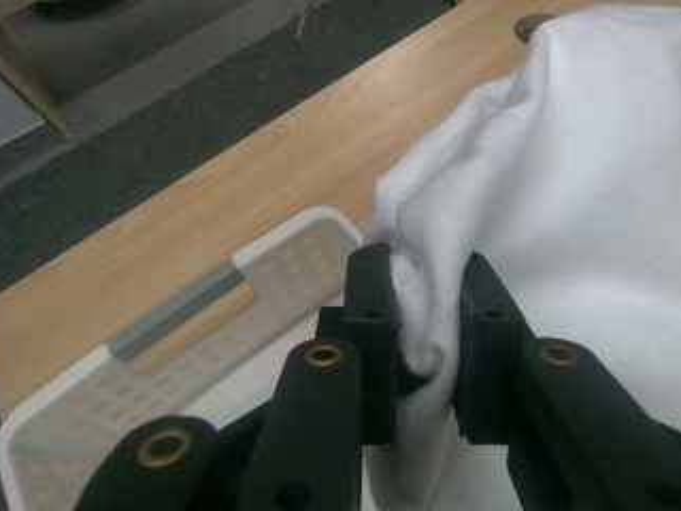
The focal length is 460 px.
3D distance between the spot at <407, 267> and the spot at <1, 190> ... 1527 millimetres.
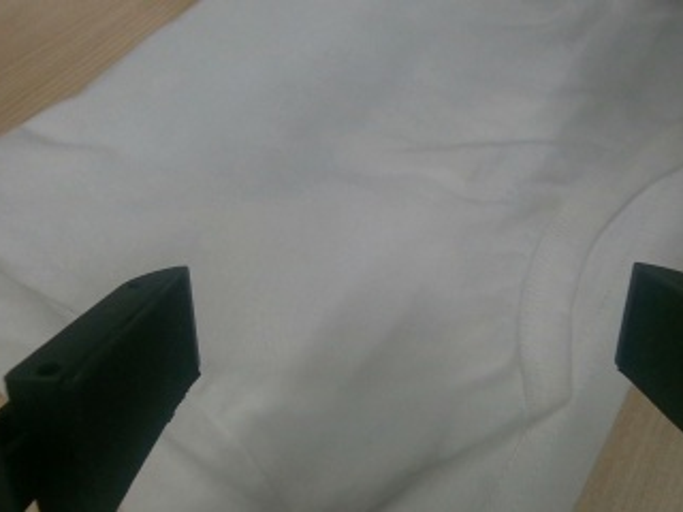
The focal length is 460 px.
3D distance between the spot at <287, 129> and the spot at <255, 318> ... 82 millimetres.
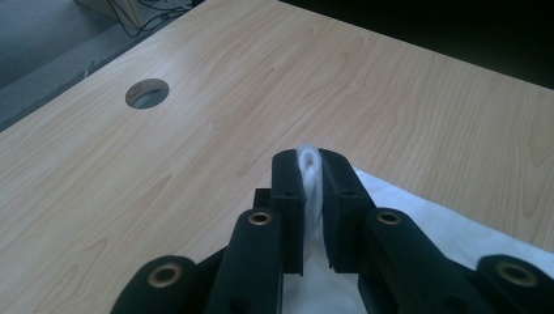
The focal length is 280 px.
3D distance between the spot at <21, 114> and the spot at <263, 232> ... 1456 millimetres.
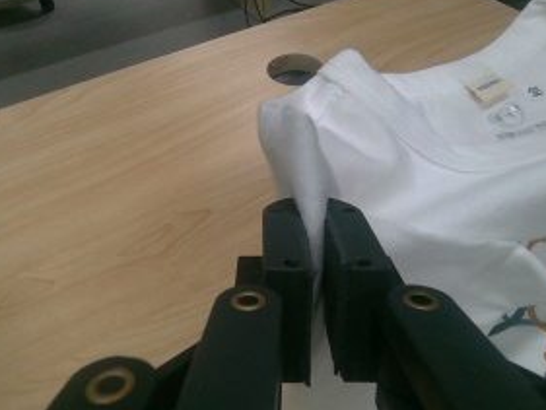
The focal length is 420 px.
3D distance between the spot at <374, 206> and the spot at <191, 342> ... 130 millimetres.
